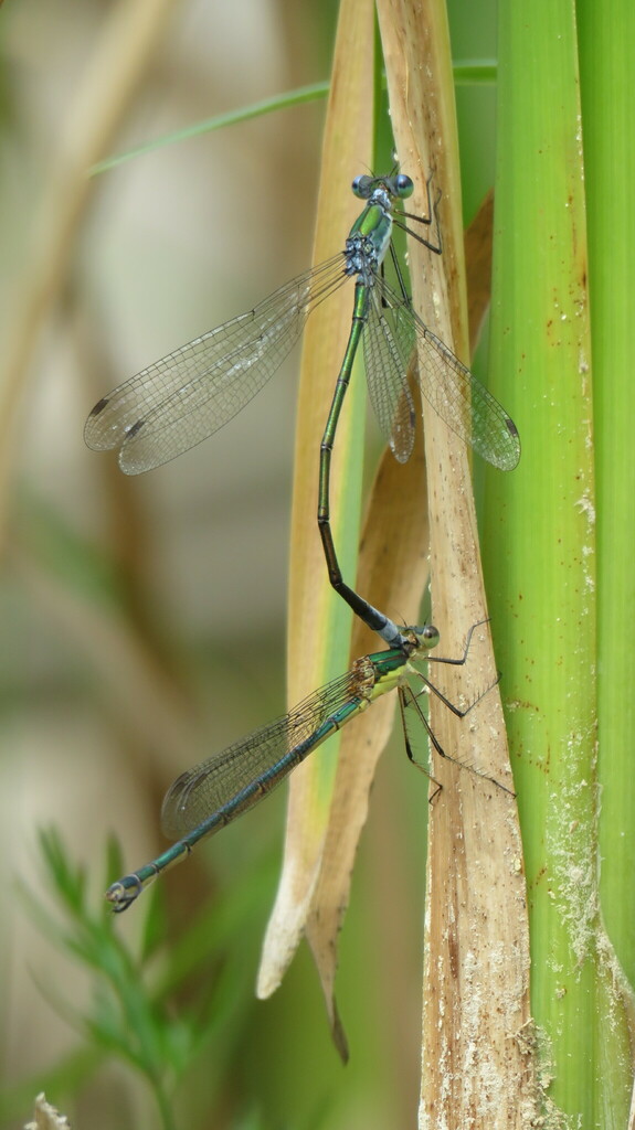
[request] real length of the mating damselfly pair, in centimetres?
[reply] 6 centimeters
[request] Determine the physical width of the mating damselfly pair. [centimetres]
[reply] 3 centimeters
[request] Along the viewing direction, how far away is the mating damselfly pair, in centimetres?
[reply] 12 centimeters
